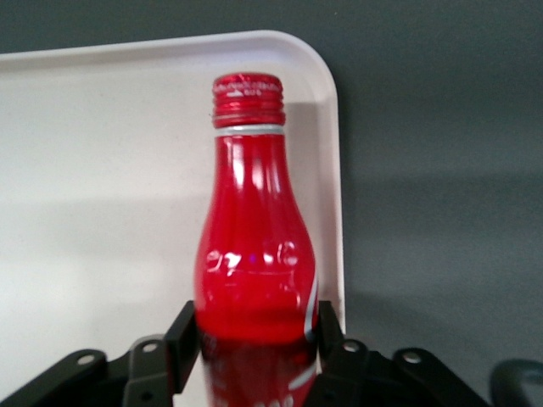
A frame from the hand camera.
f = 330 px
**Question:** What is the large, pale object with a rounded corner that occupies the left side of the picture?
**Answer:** A white tray

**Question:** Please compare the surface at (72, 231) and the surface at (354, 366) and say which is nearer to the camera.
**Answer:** The surface at (354, 366)

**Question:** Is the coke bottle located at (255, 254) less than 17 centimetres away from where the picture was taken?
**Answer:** Yep

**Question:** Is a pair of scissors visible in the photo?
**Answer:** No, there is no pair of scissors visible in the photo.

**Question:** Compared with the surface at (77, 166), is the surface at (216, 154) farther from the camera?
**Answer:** Nope

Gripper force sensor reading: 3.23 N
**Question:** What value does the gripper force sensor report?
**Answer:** 3.23 N

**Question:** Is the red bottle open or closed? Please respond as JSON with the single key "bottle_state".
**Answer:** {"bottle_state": "closed"}

